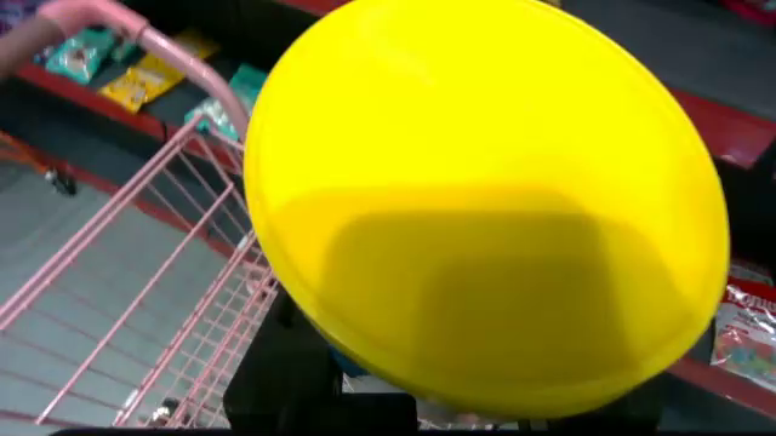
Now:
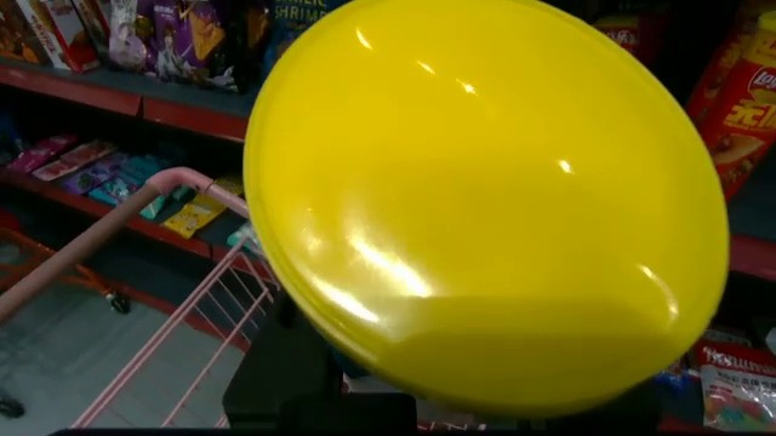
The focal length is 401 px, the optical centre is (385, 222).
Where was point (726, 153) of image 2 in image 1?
out of view
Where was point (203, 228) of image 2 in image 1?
[153, 101]
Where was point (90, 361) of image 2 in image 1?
[33, 247]
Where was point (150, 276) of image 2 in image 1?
[96, 156]
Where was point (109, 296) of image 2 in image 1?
[49, 175]
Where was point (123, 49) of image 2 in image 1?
out of view
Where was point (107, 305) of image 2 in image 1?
[47, 186]
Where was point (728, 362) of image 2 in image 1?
[750, 302]
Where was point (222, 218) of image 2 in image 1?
[178, 91]
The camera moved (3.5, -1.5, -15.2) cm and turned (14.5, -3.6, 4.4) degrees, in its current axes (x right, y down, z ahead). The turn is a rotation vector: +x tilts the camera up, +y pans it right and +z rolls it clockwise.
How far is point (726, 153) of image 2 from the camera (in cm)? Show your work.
Same point in image 1: out of view, so can't triangulate
Depth by eye ≈ 44.8 cm
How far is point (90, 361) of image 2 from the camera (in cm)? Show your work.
Same point in image 1: (33, 247)
Lens distortion: small
Without the rotation = (33, 247) rotated by (-14.5, 3.6, -4.4) degrees = (64, 375)
Disparity in x = 64 − 90 = -26 px
Pixels from centre = 64 − 385 = -321 px
Depth = (focal length × move right − pixels from centre × move ahead) ÷ disparity = (401 × 3.5 − (-321) × (-15.2)) ÷ (-26) = (1403.5 − 4879.2) ÷ (-26) = -3475.7 ÷ (-26) = 133.7 cm
